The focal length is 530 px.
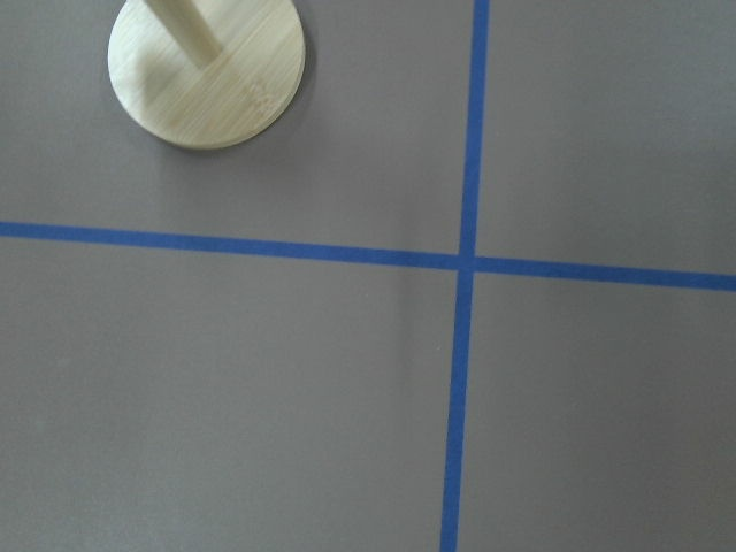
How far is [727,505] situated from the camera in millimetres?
315

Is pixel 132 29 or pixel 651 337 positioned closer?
pixel 651 337

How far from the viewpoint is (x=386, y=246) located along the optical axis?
34.1cm

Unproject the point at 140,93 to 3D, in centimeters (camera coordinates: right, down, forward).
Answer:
(-14.9, -12.1, 34.8)

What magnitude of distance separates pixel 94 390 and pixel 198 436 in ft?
0.246

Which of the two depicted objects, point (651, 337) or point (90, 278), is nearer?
point (651, 337)

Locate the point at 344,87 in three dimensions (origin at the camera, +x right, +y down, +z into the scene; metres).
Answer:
(-0.016, -0.125, 0.351)

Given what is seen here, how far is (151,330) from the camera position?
34.7cm

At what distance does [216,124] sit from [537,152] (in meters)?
0.205

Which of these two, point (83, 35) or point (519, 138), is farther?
point (83, 35)

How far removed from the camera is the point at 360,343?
337 millimetres

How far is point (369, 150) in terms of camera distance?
0.346 meters

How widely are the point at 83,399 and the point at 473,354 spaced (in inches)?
9.93

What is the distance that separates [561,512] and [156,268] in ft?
0.970

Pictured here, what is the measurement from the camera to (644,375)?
0.324m

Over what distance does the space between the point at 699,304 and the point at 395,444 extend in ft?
0.673

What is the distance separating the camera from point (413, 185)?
34.3 centimetres

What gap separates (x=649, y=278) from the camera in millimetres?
329

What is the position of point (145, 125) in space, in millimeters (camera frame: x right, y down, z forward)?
(-145, -99, 347)

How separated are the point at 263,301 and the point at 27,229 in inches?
6.69

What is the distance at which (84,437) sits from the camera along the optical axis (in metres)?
0.344
